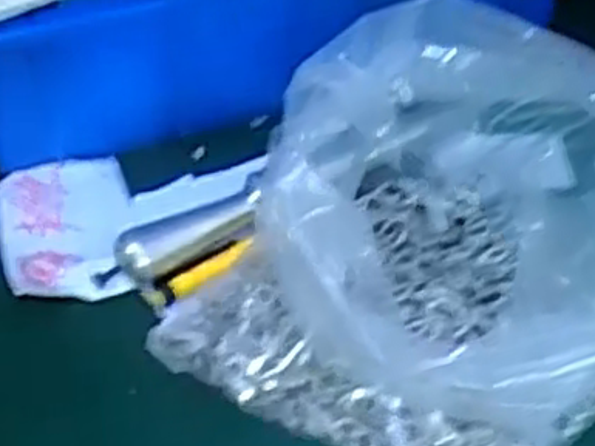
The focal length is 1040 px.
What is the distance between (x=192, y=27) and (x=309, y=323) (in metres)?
0.135

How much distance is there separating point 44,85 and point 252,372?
14.6 centimetres

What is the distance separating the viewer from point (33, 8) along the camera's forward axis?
38.8 centimetres

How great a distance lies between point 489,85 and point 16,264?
0.197 m

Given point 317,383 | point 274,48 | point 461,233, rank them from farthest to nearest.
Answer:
1. point 274,48
2. point 461,233
3. point 317,383

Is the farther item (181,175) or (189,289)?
(181,175)

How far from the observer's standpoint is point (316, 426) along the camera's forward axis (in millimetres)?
367

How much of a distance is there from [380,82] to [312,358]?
10.6 centimetres

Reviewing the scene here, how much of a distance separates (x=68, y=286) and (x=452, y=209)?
0.153 meters

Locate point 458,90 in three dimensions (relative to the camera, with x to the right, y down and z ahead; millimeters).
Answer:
(62, -51, 396)

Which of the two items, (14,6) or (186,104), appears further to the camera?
(186,104)

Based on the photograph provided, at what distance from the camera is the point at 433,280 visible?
1.236 ft

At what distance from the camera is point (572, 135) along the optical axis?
36.4 cm

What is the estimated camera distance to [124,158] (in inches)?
17.89

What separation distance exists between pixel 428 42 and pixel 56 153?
0.174 m

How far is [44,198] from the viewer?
0.441 metres

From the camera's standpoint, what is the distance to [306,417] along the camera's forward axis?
36.7cm

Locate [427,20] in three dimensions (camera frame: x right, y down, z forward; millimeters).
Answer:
(48, -74, 377)

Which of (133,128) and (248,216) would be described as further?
(133,128)

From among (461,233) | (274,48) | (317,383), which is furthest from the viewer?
(274,48)

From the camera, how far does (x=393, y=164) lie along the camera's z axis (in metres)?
0.418

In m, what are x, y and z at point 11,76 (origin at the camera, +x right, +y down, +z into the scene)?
(-0.112, -0.058, 0.409)

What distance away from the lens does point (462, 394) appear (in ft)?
1.156
